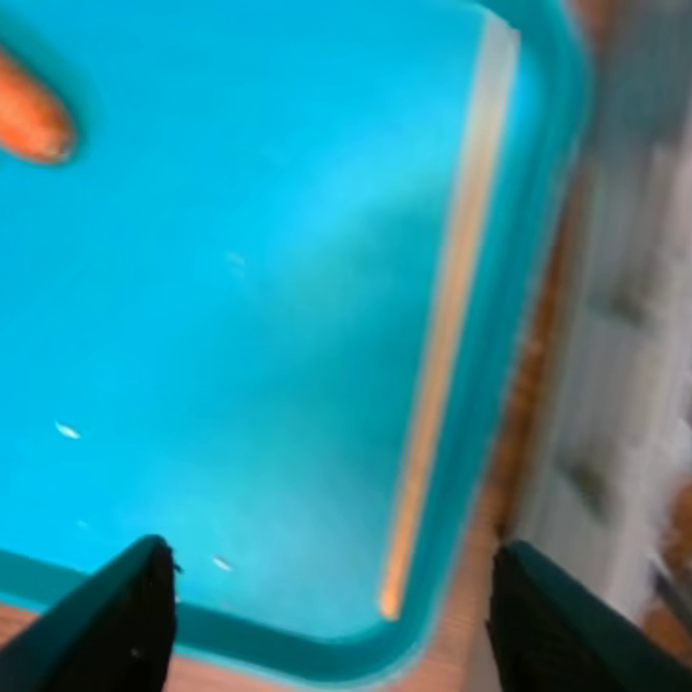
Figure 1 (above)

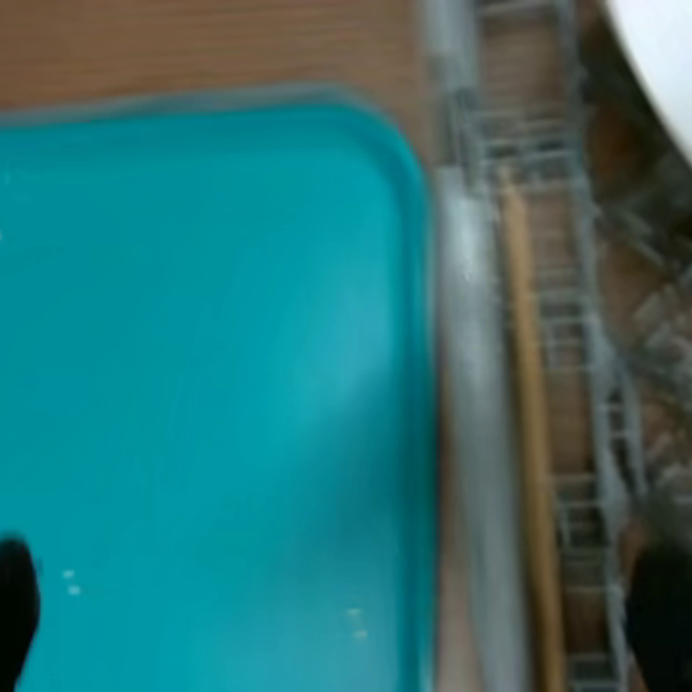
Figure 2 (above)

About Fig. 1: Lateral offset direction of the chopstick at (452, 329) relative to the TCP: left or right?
Hmm, right.
